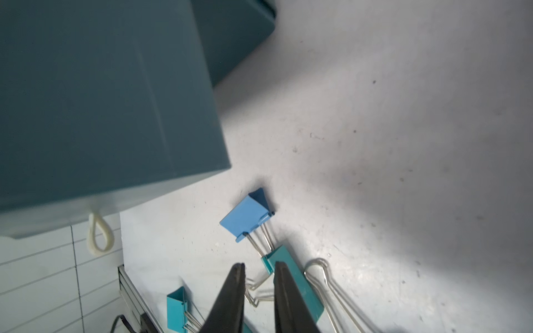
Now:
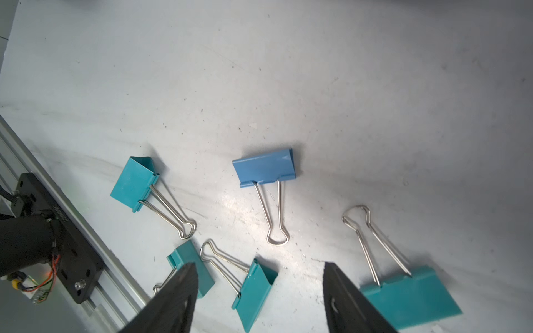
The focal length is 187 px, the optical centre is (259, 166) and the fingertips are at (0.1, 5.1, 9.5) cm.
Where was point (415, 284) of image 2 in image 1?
out of view
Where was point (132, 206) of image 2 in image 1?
[181, 332]
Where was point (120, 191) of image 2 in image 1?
[171, 324]
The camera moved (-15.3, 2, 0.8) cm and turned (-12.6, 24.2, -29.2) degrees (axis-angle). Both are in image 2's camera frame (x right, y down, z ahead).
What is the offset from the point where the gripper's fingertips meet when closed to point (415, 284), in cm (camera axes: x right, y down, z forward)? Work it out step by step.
In image 1: out of view, so can't triangulate
Estimated depth: about 12.7 cm
Right of the camera: about 10.7 cm
Down from the camera: about 7.5 cm
Offset = (right, down, depth) - fingertips = (10.7, 7.5, 12.7) - (0.1, 5.1, 9.5) = (10.6, 2.4, 3.2) cm
If I closed now, would that point be between the fingertips? no
